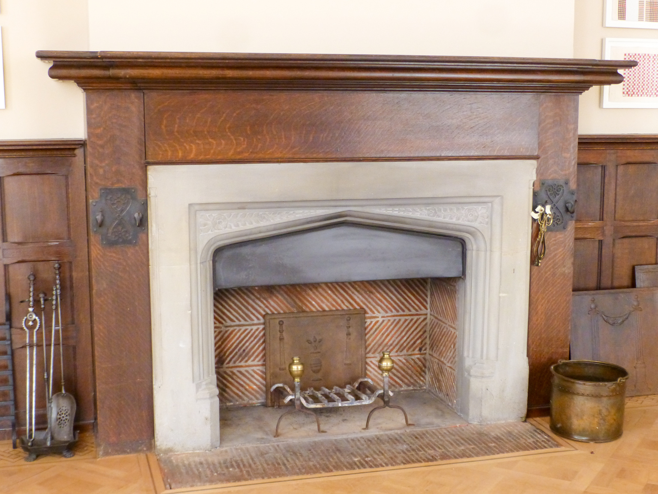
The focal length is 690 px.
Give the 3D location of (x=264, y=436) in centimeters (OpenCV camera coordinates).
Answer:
(-35, 104, 382)

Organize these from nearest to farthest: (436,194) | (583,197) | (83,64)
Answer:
(83,64)
(436,194)
(583,197)

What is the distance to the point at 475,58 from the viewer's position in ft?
11.2

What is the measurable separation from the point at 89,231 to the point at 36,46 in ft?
3.22

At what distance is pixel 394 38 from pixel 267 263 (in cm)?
135

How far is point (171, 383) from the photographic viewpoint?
3.56 meters

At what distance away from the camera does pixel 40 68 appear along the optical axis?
3.59m

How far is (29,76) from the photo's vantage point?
359 cm

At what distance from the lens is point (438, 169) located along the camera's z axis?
3.71m

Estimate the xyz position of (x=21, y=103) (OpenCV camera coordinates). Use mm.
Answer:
(-1592, -742, 3598)

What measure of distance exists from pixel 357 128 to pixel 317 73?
0.38 m

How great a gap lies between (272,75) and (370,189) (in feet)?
2.59

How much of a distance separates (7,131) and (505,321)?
9.43 ft

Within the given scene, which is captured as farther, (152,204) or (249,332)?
(249,332)

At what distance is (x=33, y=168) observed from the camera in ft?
12.0

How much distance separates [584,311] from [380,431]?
1511 mm

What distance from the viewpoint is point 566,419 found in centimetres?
377

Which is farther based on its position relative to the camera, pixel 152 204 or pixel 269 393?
pixel 269 393

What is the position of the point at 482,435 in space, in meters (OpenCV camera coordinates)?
(0.85, 1.04, 3.84)

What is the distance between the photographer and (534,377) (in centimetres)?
406

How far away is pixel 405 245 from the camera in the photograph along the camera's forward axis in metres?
3.91

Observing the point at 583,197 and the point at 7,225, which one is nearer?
the point at 7,225

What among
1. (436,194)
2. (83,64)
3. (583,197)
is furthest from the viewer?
(583,197)
